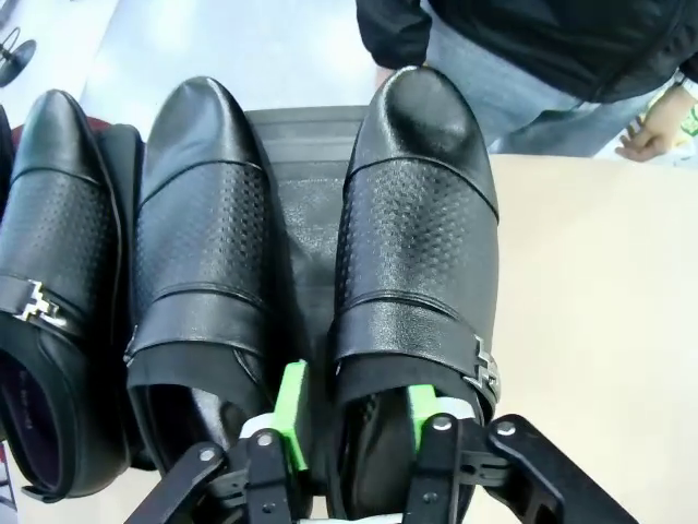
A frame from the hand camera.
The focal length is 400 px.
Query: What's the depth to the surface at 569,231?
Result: 333 millimeters
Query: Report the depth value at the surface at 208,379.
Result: 137 millimeters
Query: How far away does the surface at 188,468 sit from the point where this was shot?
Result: 91 millimeters
